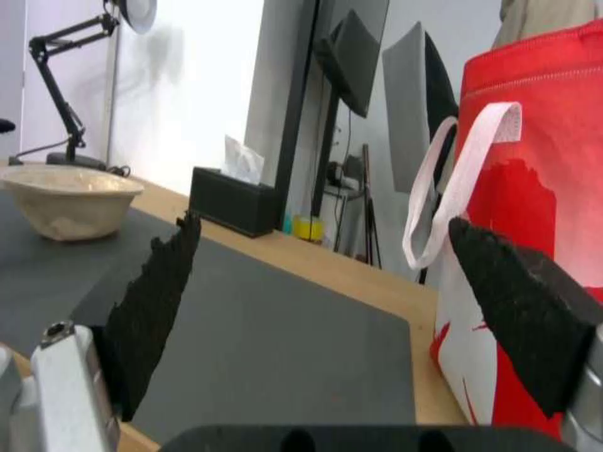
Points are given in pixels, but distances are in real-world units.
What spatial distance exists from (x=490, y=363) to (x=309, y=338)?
232 mm

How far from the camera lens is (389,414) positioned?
12.94 inches

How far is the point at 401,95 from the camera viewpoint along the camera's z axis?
1785mm

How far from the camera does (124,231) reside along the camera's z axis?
1.936 feet

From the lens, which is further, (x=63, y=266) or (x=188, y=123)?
(x=188, y=123)

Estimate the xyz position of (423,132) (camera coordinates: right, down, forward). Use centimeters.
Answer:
(64.3, -38.5, 163.2)

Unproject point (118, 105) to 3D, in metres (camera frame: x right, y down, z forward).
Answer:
(-0.654, -0.328, 1.071)

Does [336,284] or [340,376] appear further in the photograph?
[336,284]

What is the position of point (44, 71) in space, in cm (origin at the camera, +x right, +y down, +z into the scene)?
(-75.4, -34.4, 88.2)

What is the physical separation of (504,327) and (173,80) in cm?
108.9

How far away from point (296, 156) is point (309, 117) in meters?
0.16

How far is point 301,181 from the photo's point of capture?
128.1 centimetres

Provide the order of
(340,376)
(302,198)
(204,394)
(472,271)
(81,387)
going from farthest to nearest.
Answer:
(302,198)
(340,376)
(204,394)
(472,271)
(81,387)

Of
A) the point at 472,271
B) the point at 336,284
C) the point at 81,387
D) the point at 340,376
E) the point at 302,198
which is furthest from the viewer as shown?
the point at 302,198

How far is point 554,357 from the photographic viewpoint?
8.1cm

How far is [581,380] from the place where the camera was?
7.5 cm

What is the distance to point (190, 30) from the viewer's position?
0.96 metres

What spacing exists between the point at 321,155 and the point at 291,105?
19.74 inches

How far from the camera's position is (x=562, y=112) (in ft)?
0.66

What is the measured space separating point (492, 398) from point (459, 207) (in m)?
0.12

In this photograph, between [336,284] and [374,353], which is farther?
[336,284]

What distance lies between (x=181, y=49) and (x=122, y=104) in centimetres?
28.2

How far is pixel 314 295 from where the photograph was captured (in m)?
0.55
